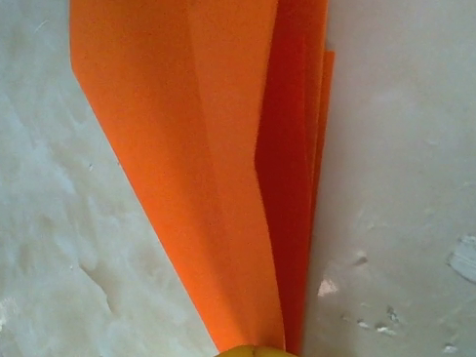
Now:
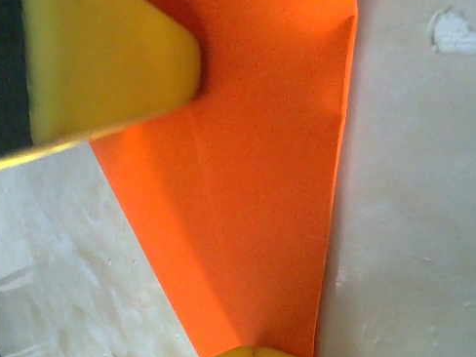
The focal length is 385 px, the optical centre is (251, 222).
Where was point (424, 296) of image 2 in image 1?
[425, 179]
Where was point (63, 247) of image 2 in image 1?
[38, 154]
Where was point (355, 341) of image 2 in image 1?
[348, 229]
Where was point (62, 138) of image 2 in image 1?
moved
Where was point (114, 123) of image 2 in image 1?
moved
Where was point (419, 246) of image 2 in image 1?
[427, 130]
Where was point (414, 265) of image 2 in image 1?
[418, 149]
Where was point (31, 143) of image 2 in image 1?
moved
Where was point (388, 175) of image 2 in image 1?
[407, 60]
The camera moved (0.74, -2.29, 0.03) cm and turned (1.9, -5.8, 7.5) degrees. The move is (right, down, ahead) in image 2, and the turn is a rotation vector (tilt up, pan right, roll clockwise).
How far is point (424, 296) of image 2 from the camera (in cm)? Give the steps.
In image 1: (425, 179)
Lens distortion: small
Corrected for the turn = (425, 179) rotated by (-1.9, 5.8, -7.5) degrees = (467, 164)
Shift in y = 164 - 296 = -132 px
Pixels from centre = 164 - 222 = -58 px
Depth = (focal length * move down - pixels from centre * move ahead) / shift = (385 * (-2.29) - (-58) * 0.03) / (-132) = (-881.65 - (-1.74)) / (-132) = -879.91 / (-132) = 6.7 cm
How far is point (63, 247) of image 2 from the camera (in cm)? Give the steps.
In image 1: (38, 154)
Lens distortion: small
Corrected for the turn = (38, 154) rotated by (-1.9, 5.8, -7.5) degrees = (81, 194)
Shift in y = 194 - 247 = -53 px
Pixels from centre = 194 - 222 = -28 px
Depth = (focal length * move down - pixels from centre * move ahead) / shift = (385 * (-2.29) - (-28) * 0.03) / (-53) = (-881.65 - (-0.84)) / (-53) = -880.81 / (-53) = 16.6 cm
